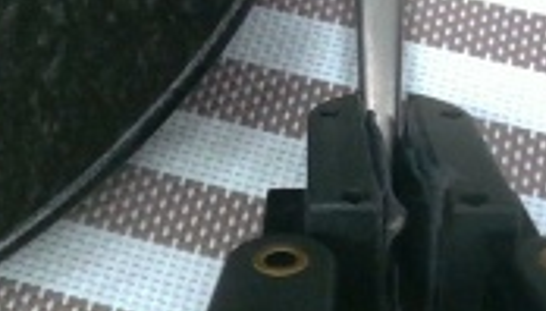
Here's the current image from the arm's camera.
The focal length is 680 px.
Who's closer to the camera, the spot at pixel (149, 205) or the spot at pixel (447, 180)? Answer: The spot at pixel (447, 180).
Who's closer to the camera, the spot at pixel (462, 133) or the spot at pixel (513, 130)? Answer: The spot at pixel (462, 133).
What's the distance from my viewpoint to the spot at pixel (111, 39)? Answer: 10.2 centimeters.
Compute the depth of the spot at pixel (265, 117) in camera coordinates. Answer: 11.7 centimeters.
How far does the camera sit from the spot at pixel (171, 230)? Answer: 11.2 centimeters.
how far apart the spot at pixel (447, 180) and the spot at pixel (171, 230) Answer: 5.1 centimeters.
